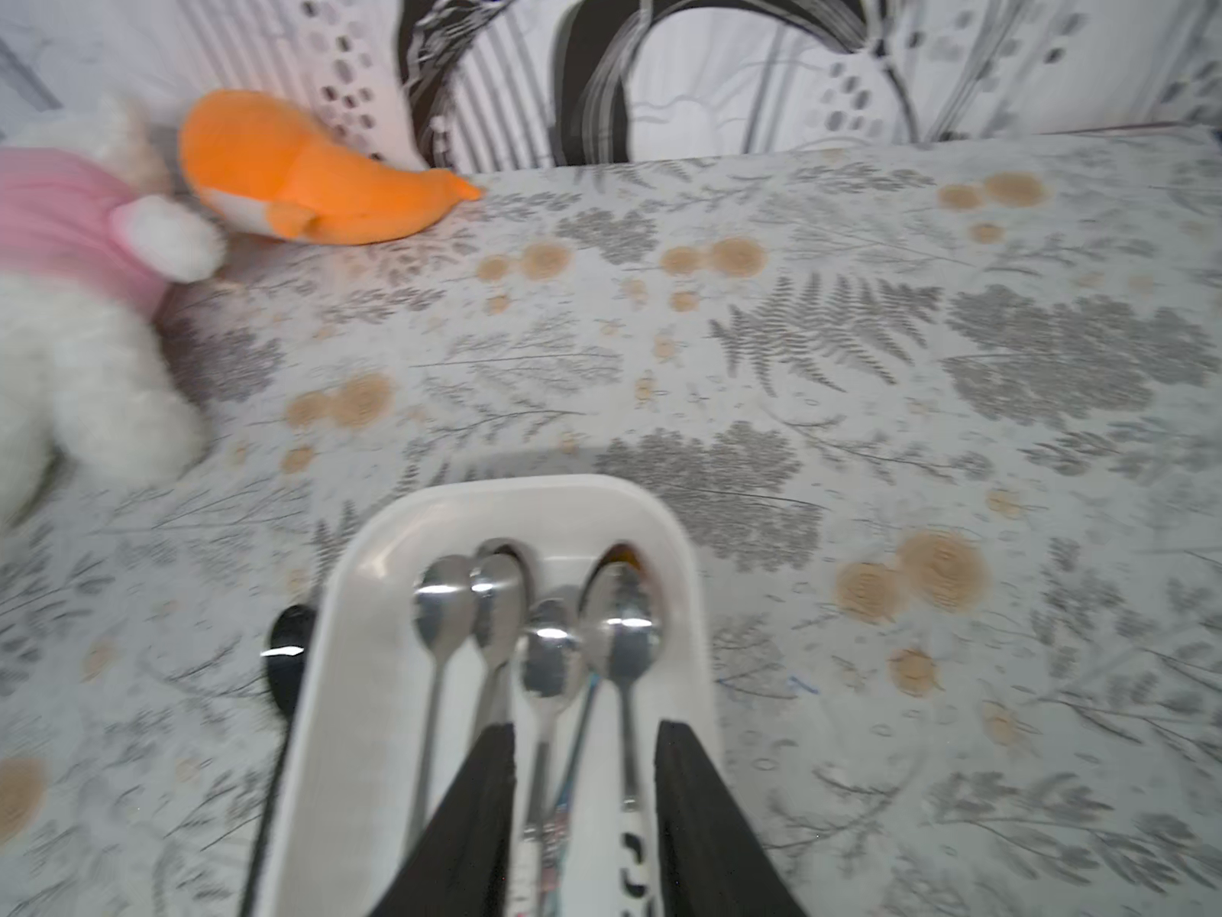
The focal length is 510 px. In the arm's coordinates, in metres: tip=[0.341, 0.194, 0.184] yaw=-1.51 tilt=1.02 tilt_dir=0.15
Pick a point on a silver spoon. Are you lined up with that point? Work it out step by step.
Silver spoon: at (496, 581)
Going straight down, the gripper lands at: (634, 781)
Gap right in the picture ≈ -0.066 m
Gap up in the picture ≈ 0.081 m
Picture right, in the arm's axes = (cos(yaw), sin(yaw)) = (cos(-1.51), sin(-1.51)) = (0.061, -0.998)
Picture up, in the arm's axes = (-sin(yaw), cos(yaw)) = (0.998, 0.061)
Move = gap right × picture right + gap up × picture up = -0.066 × (0.061, -0.998) + 0.081 × (0.998, 0.061) = (0.077, 0.071) m
Target = tip + move = (0.341, 0.194) + (0.077, 0.071) = (0.418, 0.265) m
Length of the move = √(0.077² + 0.071²) = 0.105 m
Lined up (within 0.02 m)? 0.105 ≥ 0.02, so no
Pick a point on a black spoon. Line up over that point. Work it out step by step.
Black spoon: at (293, 628)
Going straight down, the gripper lands at: (634, 781)
Gap right in the picture ≈ -0.172 m
Gap up in the picture ≈ 0.061 m
Picture right, in the arm's axes = (cos(yaw), sin(yaw)) = (cos(-1.51), sin(-1.51)) = (0.061, -0.998)
Picture up, in the arm's axes = (-sin(yaw), cos(yaw)) = (0.998, 0.061)
Move = gap right × picture right + gap up × picture up = -0.172 × (0.061, -0.998) + 0.061 × (0.998, 0.061) = (0.050, 0.175) m
Target = tip + move = (0.341, 0.194) + (0.050, 0.175) = (0.391, 0.369) m
Length of the move = √(0.050² + 0.175²) = 0.182 m
Lined up before the move (within 0.02 m)? 0.182 ≥ 0.02, so no
